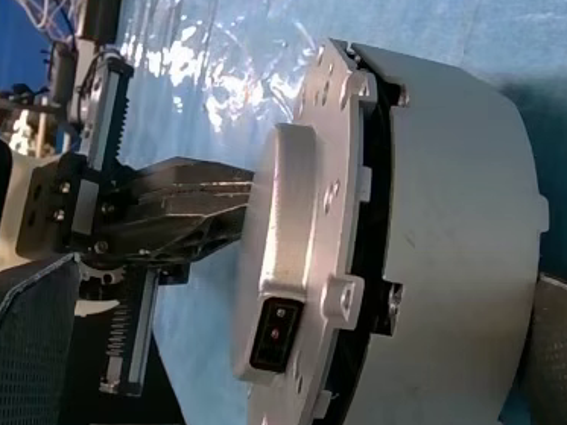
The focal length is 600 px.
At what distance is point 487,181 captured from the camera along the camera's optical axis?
0.299 ft

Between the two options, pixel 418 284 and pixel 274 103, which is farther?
pixel 274 103

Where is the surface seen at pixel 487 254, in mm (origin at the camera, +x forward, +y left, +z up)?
(88, -29, -6)

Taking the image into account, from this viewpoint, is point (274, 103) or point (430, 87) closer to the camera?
point (430, 87)

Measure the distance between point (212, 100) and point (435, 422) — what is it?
26.0 cm

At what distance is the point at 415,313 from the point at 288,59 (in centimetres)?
17.6

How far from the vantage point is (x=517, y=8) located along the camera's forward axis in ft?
0.425

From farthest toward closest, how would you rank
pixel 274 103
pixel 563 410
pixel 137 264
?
pixel 274 103 → pixel 137 264 → pixel 563 410

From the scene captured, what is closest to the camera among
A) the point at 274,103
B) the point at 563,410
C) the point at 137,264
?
the point at 563,410

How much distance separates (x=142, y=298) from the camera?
8.06 inches

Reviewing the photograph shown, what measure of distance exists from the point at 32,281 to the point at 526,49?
105mm

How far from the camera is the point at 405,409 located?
9.0 cm

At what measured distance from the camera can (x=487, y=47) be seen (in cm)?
13.7

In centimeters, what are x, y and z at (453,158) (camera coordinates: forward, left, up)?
(9.1, -2.5, 0.8)

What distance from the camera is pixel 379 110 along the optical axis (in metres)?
0.098

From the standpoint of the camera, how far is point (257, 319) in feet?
0.305

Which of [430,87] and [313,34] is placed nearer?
[430,87]

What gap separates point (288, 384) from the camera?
9.9cm

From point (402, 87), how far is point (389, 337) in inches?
1.55

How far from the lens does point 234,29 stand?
1.020 ft

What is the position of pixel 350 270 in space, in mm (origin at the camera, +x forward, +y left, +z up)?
(87, -9, -8)

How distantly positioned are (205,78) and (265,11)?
83mm
